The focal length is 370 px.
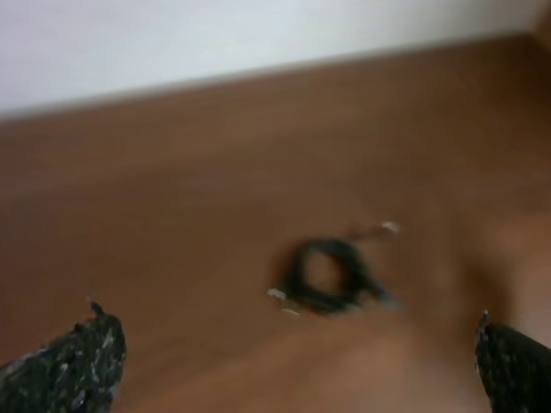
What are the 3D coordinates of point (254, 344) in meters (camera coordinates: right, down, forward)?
(-0.022, 0.148, 0.403)

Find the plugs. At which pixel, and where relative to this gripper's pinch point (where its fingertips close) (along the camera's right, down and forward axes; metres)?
(339, 303), offset (0.068, 0.081, 0.342)

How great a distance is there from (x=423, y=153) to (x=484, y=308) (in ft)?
0.859

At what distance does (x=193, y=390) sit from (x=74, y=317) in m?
0.146

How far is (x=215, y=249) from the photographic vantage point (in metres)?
0.460

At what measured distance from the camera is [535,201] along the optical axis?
56.4 centimetres

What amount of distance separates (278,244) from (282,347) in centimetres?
12.4

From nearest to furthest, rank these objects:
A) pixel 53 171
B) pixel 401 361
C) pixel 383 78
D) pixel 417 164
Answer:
pixel 401 361 < pixel 53 171 < pixel 417 164 < pixel 383 78

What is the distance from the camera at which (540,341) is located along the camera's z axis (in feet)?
1.428

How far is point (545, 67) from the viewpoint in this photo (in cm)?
80.3

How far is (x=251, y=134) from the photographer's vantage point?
57.3cm

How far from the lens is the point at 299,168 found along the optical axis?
0.546 metres

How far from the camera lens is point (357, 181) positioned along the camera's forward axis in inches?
21.39

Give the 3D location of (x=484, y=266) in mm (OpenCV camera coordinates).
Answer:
(288, 83, 486)

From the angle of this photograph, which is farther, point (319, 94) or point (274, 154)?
point (319, 94)

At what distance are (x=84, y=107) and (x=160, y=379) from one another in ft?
1.317

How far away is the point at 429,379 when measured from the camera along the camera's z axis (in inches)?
15.69
